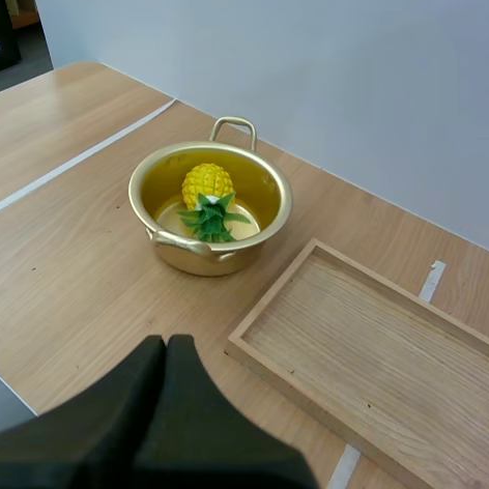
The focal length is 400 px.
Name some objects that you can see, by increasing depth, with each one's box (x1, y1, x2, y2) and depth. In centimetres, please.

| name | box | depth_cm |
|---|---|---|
| yellow toy pineapple | [179, 164, 251, 242] | 43.1 |
| gold metal pot | [128, 117, 292, 276] | 45.6 |

